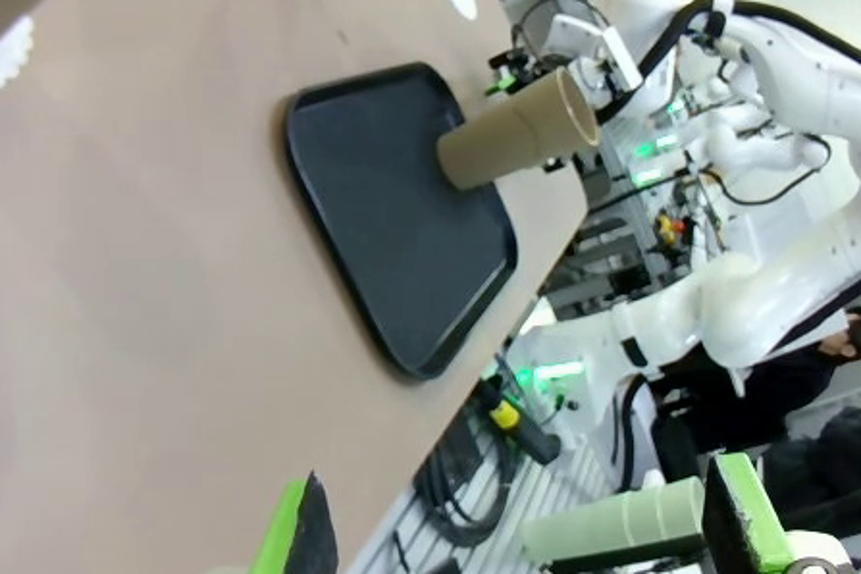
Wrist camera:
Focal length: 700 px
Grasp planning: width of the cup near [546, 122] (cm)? About 7.3 centimetres.
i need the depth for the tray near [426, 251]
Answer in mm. Looks like 669 millimetres.
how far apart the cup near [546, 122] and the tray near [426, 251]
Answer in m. It's about 0.173 metres.
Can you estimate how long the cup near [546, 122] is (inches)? That's around 6.6 inches.
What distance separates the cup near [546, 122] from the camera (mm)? About 685 millimetres.
